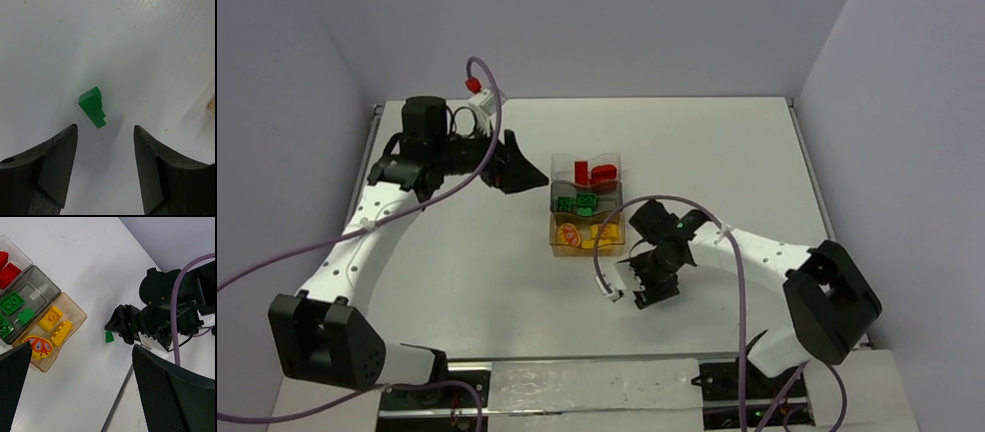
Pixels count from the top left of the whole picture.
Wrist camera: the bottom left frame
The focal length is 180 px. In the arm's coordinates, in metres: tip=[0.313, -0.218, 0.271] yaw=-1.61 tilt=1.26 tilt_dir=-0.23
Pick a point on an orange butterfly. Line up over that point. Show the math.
Orange butterfly: pixel (37, 345)
Going straight down, the gripper lands at: (22, 368)
Gap right in the picture: about 0.018 m
Gap up in the picture: about 0.045 m
Picture right, in the arm's axes = (cos(yaw), sin(yaw)) = (cos(-1.61), sin(-1.61)) = (-0.039, -0.999)
Picture up, in the arm's axes = (-sin(yaw), cos(yaw)) = (0.999, -0.039)
Move = gap right * picture right + gap up * picture up = 0.018 * (-0.039, -0.999) + 0.045 * (0.999, -0.039) = (0.044, -0.020) m
Target = tip + move = (0.313, -0.218) + (0.044, -0.020) = (0.357, -0.238) m
Distance to move = sqrt(0.044^2 + (-0.020)^2) = 0.048 m
Lined up to begin with (within 0.02 m)? 0.048 >= 0.02, so no
